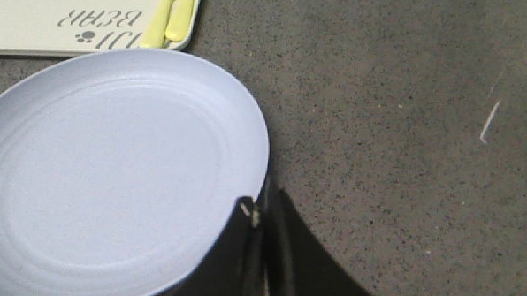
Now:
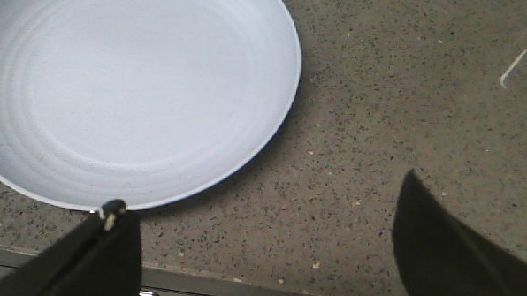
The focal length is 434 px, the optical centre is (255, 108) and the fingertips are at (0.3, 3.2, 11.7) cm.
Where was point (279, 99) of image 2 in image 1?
[252, 179]
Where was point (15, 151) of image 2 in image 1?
out of view
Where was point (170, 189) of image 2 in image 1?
[151, 283]
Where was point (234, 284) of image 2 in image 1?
out of view
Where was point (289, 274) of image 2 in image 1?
out of view
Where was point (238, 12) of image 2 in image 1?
[207, 104]
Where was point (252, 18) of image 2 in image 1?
[221, 107]
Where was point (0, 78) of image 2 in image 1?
out of view
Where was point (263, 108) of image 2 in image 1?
[237, 190]
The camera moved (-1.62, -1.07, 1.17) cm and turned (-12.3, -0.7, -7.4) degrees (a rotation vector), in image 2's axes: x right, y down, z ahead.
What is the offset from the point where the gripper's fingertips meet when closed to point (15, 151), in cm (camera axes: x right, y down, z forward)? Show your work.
Same point in image 1: out of view, so can't triangulate
Depth by eye ≈ 27.4 cm
Right of the camera ≈ -15.0 cm
Down from the camera ≈ 2.7 cm
From the fingertips = (right, down, depth) - fingertips = (-15.0, 2.7, 27.4) - (0.3, 3.2, 11.7) = (-15.3, -0.5, 15.7) cm
Between the fingers? no
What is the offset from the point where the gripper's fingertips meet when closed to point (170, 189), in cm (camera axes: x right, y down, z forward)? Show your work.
Same point in image 1: (151, 283)
Lens distortion: small
Corrected for the turn = (151, 283) rotated by (12.3, 0.7, 7.4) degrees = (148, 168)
Disparity in x = 148 - 170 = -22 px
Pixels from centre = 148 - 255 = -107 px
Depth = (focal length · move right - pixels from centre · move ahead) / disparity = (434 · (-1.62) - (-107) · 1.17) / (-22) = (-703.08 - (-125.19)) / (-22) = -577.89 / (-22) = 26.3 cm
Right of the camera = (x - centre x) · depth / focal length = (170 - 255) · 26.3 / 434 = -5.2 cm
Down from the camera = (y - centre y) · depth / focal length = (189 - 108) · 26.3 / 434 = 4.9 cm
From the fingertips = (right, down, depth) - fingertips = (-5.2, 4.9, 26.3) - (0.3, 3.2, 11.7) = (-5.5, 1.7, 14.6) cm
Between the fingers? no
